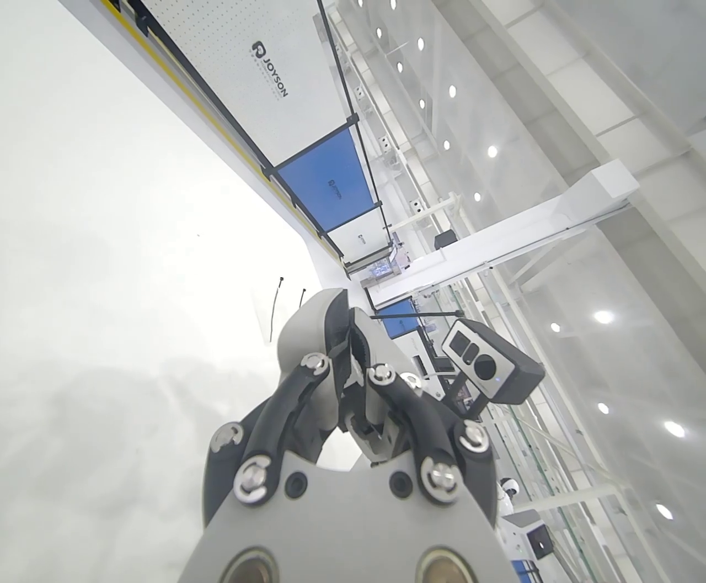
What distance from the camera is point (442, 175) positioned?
5.00 meters

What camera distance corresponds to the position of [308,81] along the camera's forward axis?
1.71 m

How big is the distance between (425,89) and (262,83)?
13.746ft

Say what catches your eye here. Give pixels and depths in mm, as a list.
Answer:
- white table [111,192]: 221 mm

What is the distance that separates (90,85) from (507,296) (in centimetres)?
509.9

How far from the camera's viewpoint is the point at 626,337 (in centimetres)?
261.4

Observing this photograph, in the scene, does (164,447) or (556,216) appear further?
(556,216)

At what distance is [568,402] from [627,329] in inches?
67.28

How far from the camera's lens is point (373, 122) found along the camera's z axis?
5074 millimetres

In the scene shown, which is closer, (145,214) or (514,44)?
(145,214)

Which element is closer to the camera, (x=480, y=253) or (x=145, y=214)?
(x=145, y=214)

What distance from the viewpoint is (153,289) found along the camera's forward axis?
226mm

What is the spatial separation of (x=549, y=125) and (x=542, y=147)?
9.42 inches

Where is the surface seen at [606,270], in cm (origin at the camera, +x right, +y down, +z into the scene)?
(281.5, -39.0, 262.6)

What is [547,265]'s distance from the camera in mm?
3488

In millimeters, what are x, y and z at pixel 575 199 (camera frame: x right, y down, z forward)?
(2073, -971, 2215)

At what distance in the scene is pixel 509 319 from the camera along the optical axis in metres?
4.49

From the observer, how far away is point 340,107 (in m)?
1.94
